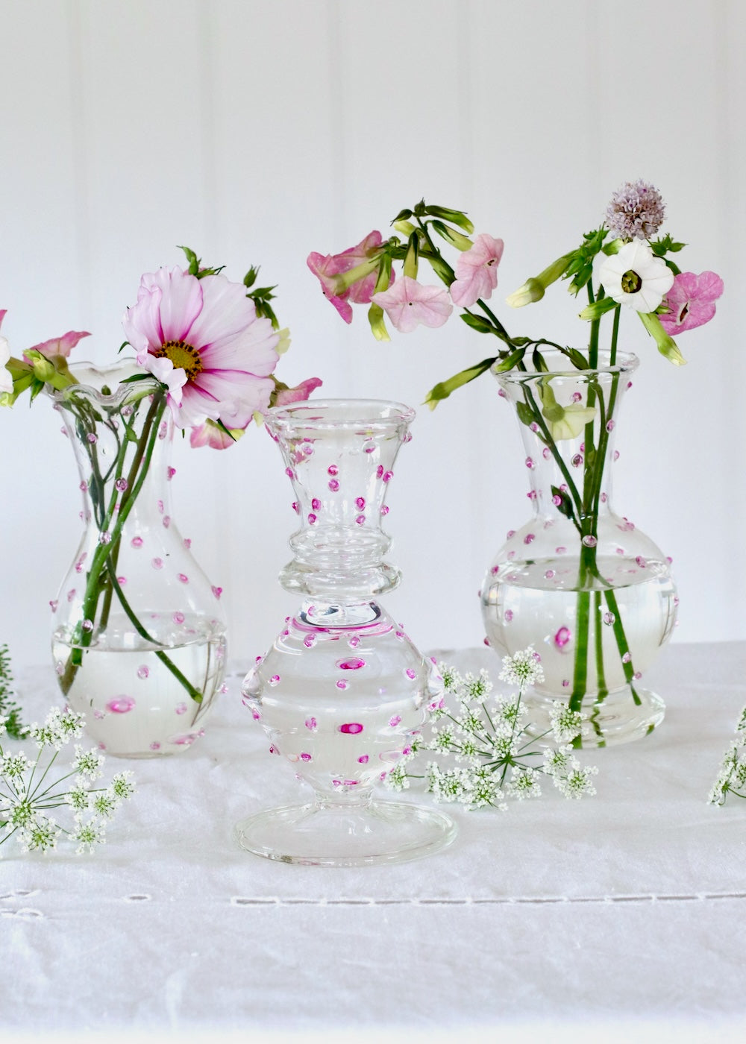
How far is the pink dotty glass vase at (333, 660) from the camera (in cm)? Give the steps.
Edges: (348, 399), (345, 865)
Physical span ~ 18.0 cm
Span in the image = sqrt((348 - 345)**2 + (865 - 399)**2) = 466 px
Focal length ~ 2430 px
Depth = focal length * physical span / span in the image = 2430 * 18.0 / 466 = 93.9 cm
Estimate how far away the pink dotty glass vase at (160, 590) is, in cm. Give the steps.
Edges: (131, 364), (131, 758)
Physical span ~ 16.9 cm
Span in the image = 758 - 364 = 394 px
Depth = focal length * physical span / span in the image = 2430 * 16.9 / 394 = 104.2 cm
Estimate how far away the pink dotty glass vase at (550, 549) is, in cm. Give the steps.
Edges: (604, 358), (602, 745)
Physical span ~ 16.8 cm
Span in the image = sqrt((604 - 602)**2 + (745 - 358)**2) = 387 px
Depth = focal length * physical span / span in the image = 2430 * 16.8 / 387 = 105.5 cm
